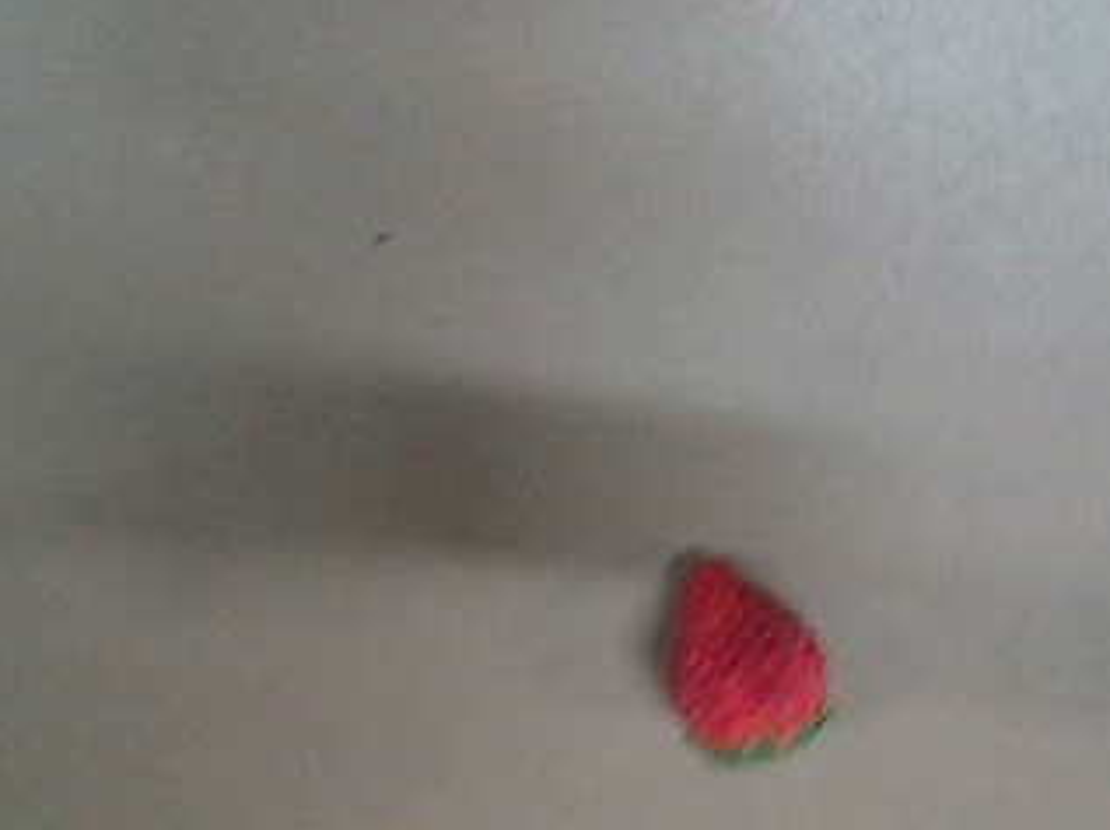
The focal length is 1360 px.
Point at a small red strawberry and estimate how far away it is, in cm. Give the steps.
Position in the image: (747, 674)
Edges: (681, 623), (810, 731)
Apparent size = sqrt((810 - 681)^2 + (731 - 623)^2) = 168 px
Physical size: about 3.2 cm
Distance from the camera = focal length * physical size / apparent size = 1360 * 3.2 / 168 = 25.9 cm
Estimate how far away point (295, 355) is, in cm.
26.1
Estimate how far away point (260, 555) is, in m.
0.273
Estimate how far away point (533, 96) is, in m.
0.247
